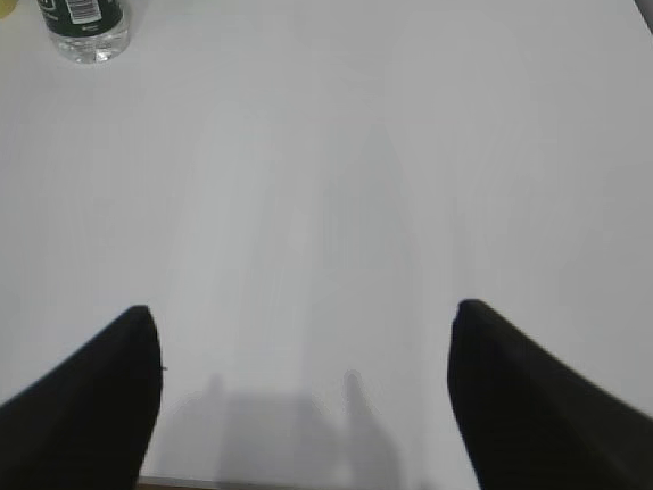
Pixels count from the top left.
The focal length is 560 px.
* **more distant: the surface at (370, 306) or the surface at (57, 482):** the surface at (370, 306)
* **closer: the surface at (155, 243) or the surface at (588, 398):** the surface at (588, 398)
* **straight-line distance the surface at (588, 398) to the surface at (155, 243):** 282 millimetres
* **the surface at (521, 139) range from camera:** 386 millimetres
* **the surface at (344, 175) distance from lens:** 362 millimetres
* **the surface at (288, 473) distance from viewpoint:** 262 millimetres
* **estimated 3D distance, the surface at (521, 139) to the surface at (57, 482):** 370 millimetres
